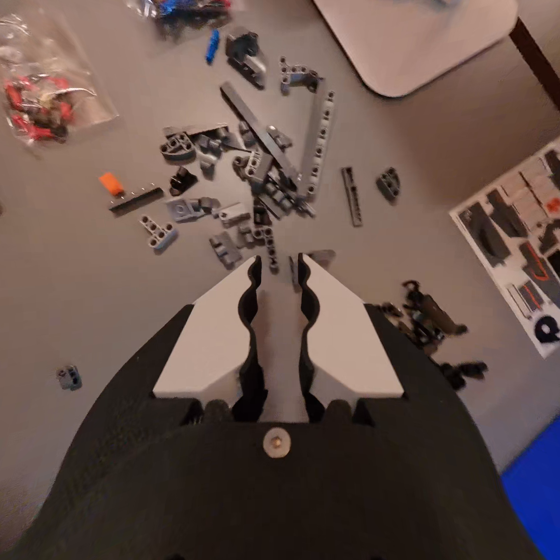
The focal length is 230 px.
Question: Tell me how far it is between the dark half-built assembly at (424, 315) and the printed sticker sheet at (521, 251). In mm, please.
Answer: approx. 112mm

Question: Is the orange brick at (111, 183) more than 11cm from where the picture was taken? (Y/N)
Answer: Y

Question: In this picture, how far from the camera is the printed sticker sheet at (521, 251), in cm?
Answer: approx. 21cm

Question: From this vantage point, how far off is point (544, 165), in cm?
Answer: approx. 21cm

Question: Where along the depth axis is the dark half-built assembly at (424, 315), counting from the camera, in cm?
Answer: approx. 19cm

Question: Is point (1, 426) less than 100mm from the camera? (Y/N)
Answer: N

